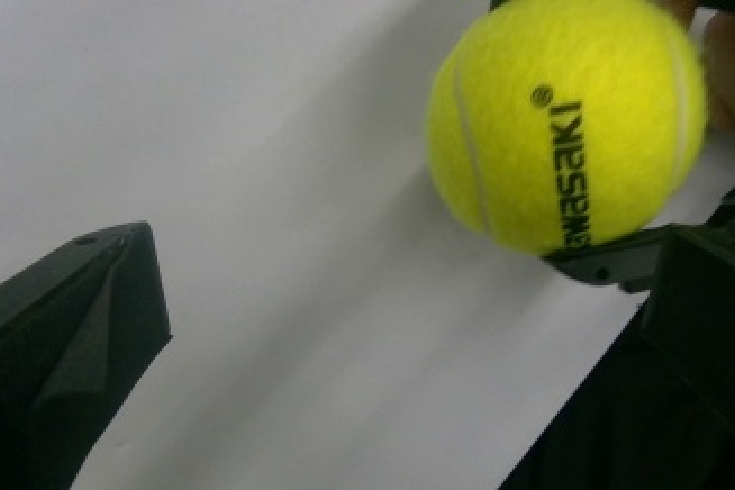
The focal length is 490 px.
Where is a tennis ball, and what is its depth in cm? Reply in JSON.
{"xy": [567, 106], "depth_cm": 10.1}
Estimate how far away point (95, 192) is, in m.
0.145
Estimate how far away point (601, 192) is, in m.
0.108
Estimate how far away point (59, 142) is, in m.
0.142
